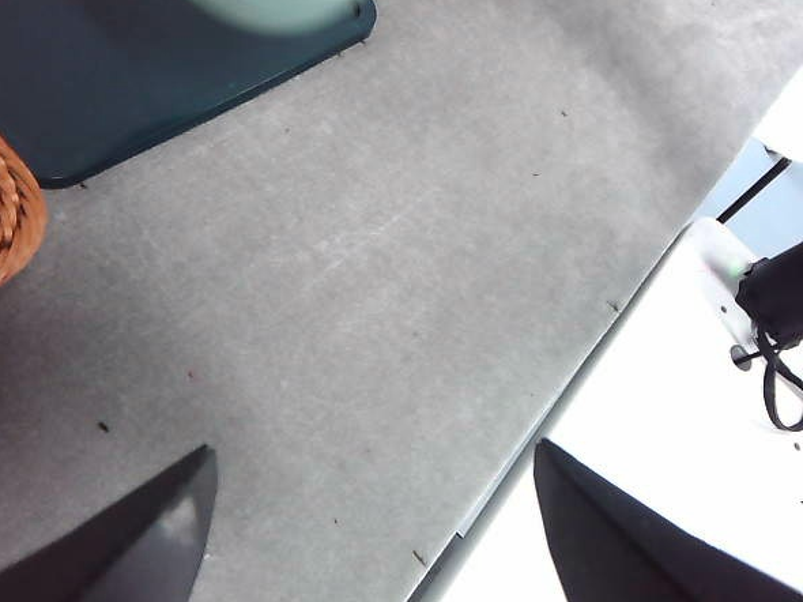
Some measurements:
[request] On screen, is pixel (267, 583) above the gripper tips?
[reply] nope
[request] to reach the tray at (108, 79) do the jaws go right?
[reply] nope
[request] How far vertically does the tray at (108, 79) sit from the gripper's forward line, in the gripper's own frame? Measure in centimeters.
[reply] 7.1 centimeters up
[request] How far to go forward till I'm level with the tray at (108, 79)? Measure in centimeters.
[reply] about 24.8 centimeters
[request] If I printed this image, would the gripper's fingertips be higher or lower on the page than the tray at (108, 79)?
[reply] lower
